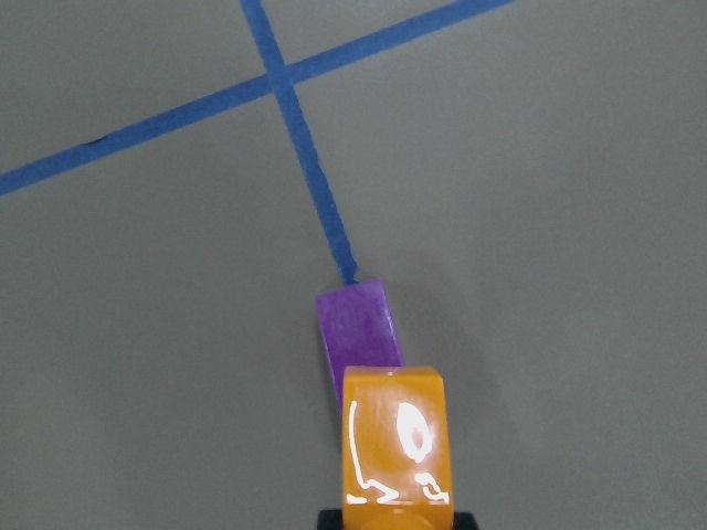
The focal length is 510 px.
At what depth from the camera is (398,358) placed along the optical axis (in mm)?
220

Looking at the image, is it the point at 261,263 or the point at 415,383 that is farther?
the point at 261,263

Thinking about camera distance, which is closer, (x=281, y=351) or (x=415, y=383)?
(x=415, y=383)

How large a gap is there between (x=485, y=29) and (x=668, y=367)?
0.599 ft

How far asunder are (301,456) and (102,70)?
213 millimetres

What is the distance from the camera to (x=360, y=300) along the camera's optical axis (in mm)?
225

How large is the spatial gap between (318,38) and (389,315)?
138mm

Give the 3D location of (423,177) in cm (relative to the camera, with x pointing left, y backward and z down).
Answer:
(-3.3, -24.6, -4.1)

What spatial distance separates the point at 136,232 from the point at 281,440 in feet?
0.405

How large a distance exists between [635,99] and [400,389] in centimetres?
18.8

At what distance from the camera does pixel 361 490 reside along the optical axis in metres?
0.146

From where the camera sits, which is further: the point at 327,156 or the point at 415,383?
the point at 327,156

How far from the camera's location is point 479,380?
0.798ft

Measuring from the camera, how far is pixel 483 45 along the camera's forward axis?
0.804 feet

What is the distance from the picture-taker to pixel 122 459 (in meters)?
0.250

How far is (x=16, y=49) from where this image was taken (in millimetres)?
254

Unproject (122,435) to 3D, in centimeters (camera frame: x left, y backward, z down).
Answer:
(11.4, -25.0, 8.4)

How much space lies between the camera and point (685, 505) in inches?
9.38

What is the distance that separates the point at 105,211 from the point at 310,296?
0.110 metres

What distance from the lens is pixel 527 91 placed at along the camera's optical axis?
24.4cm

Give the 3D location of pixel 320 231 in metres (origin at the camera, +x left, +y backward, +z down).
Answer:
(0.016, -0.247, -0.016)
